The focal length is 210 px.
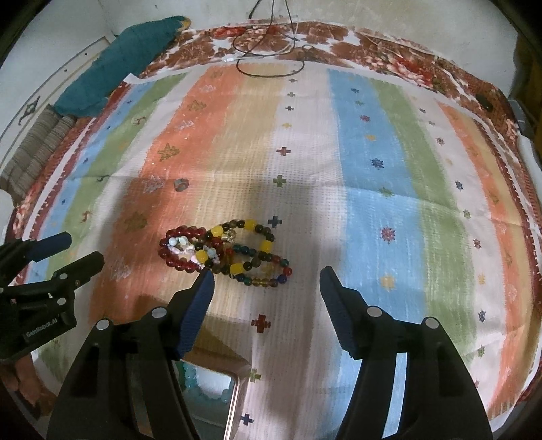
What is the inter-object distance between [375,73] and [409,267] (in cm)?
54.1

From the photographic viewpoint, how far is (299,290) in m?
0.21

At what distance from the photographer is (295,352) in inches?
6.93

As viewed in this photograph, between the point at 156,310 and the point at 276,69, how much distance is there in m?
0.54

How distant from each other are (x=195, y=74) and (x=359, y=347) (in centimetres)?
62.5

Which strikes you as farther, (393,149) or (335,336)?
(393,149)

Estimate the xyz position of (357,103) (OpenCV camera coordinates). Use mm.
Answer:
(177, -238, 346)

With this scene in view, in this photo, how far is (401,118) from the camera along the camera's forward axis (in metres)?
0.33

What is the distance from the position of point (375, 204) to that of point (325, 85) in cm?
31.0

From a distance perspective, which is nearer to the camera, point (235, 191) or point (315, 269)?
point (315, 269)

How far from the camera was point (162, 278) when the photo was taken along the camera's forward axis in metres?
0.21

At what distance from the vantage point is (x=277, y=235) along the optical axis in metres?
0.23

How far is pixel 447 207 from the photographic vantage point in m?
0.24

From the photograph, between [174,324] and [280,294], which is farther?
[280,294]

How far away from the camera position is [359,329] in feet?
0.22

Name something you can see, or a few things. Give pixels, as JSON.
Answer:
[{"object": "tin", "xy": [234, 399]}, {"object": "bracelets", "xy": [224, 250]}]

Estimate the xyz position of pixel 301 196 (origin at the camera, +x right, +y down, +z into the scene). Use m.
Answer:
(0.038, -0.031, 0.253)

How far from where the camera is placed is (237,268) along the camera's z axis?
207 mm
